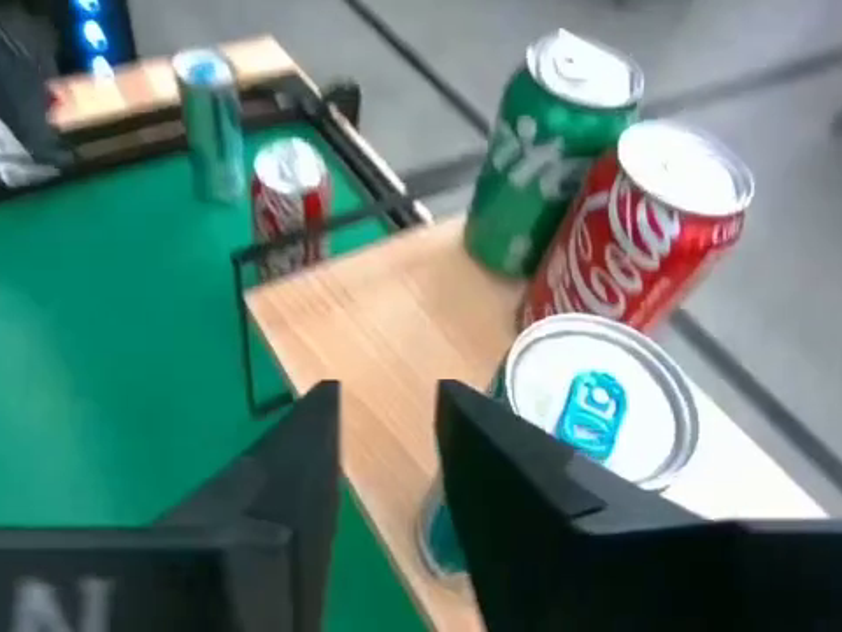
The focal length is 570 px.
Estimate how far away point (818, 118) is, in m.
2.323
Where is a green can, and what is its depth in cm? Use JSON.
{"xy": [572, 90], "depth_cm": 25.4}
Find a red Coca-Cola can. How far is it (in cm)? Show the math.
Position in the image: (651, 227)
Opposite edges: (572, 206), (701, 277)
Size in the image = sqrt((701 - 572)**2 + (277 - 206)**2) = 147 px
Actual size ~ 5.9 cm
Depth = focal length * actual size / size in the image = 570 * 5.9 / 147 = 22.9 cm
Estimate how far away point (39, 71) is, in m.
0.197
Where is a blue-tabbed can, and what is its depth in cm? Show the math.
Position in the image: (202, 69)
Opposite edges: (200, 49), (227, 203)
Size in the image = sqrt((227 - 200)**2 + (203 - 49)**2) = 156 px
Actual size ~ 14.2 cm
Depth = focal length * actual size / size in the image = 570 * 14.2 / 156 = 51.9 cm
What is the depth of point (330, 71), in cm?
226.7
